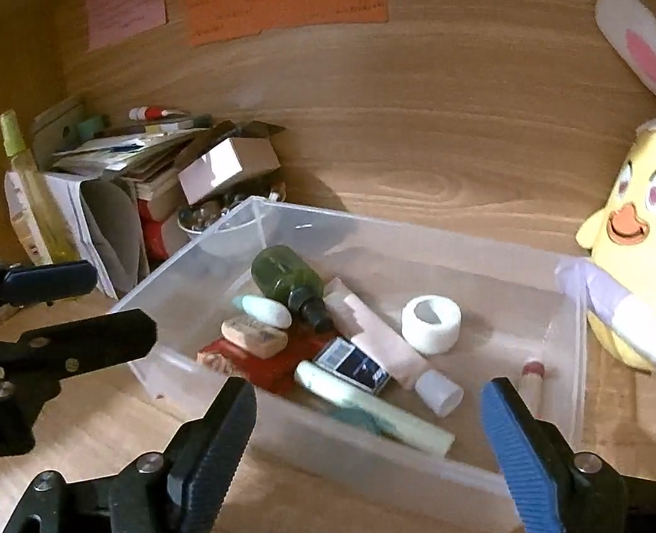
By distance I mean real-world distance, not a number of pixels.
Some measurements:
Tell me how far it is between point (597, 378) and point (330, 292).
8.3 inches
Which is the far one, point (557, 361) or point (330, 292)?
Point (330, 292)
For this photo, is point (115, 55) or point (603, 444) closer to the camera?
Point (603, 444)
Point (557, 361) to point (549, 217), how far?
6.5 inches
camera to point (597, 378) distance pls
8.5 inches
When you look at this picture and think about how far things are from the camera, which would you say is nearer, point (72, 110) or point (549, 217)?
Point (549, 217)
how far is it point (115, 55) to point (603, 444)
24.3 inches
